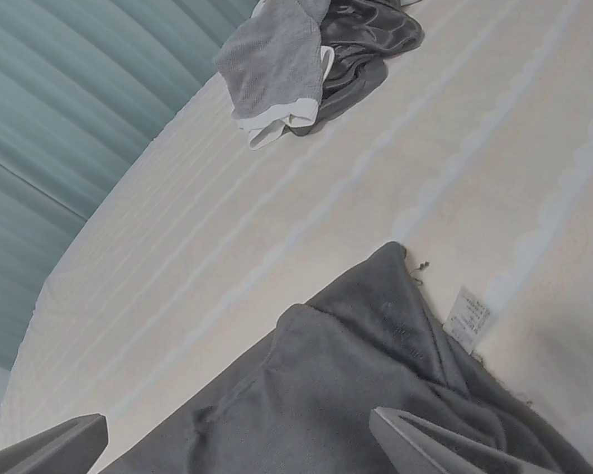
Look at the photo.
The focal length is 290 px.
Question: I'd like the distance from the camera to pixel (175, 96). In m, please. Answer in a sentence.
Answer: Its depth is about 1.358 m.

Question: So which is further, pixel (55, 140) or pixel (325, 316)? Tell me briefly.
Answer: Probably pixel (55, 140).

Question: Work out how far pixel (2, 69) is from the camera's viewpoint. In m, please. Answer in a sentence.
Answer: It's about 0.837 m away.

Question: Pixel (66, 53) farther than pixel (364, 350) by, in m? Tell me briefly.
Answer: 0.842 m more distance.

